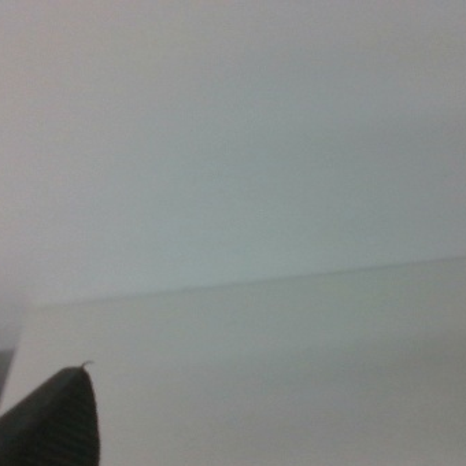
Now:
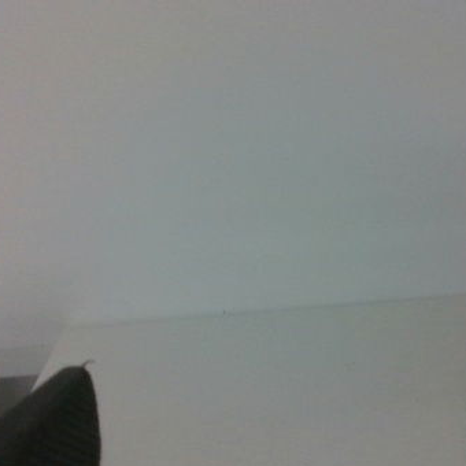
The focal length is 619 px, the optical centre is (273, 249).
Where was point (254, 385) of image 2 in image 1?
[221, 374]
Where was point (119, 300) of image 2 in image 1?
[85, 280]
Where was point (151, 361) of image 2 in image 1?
[121, 347]
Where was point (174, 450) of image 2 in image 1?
[150, 450]
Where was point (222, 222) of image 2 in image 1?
[183, 206]
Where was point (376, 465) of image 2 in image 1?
[333, 462]
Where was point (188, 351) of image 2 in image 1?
[156, 335]
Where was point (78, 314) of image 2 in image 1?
[45, 293]
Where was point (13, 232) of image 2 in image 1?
out of view
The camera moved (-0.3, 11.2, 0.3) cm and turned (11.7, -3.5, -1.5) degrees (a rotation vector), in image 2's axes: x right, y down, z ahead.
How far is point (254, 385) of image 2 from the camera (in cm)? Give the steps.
Match in image 1: (221, 374)
Lens distortion: small
Without the rotation = (221, 374) rotated by (-11.7, 3.5, 1.5) degrees = (252, 512)
Disparity in y = 512 - 385 = 127 px
Pixels from centre = 512 - 249 = 263 px
Depth = (focal length · move down - pixels from centre · move ahead) / disparity = (619 · 11.2 - 263 · 0.3) / 127 = (6932.8 - 78.9) / 127 = 6853.9 / 127 = 54.0 cm
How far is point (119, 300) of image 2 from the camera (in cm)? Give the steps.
Match in image 1: (85, 280)
Lens distortion: small
Without the rotation = (85, 280) rotated by (-11.7, 3.5, 1.5) degrees = (118, 404)
Disparity in y = 404 - 300 = 104 px
Pixels from centre = 404 - 249 = 155 px
Depth = (focal length · move down - pixels from centre · move ahead) / disparity = (619 · 11.2 - 155 · 0.3) / 104 = (6932.8 - 46.5) / 104 = 6886.3 / 104 = 66.2 cm
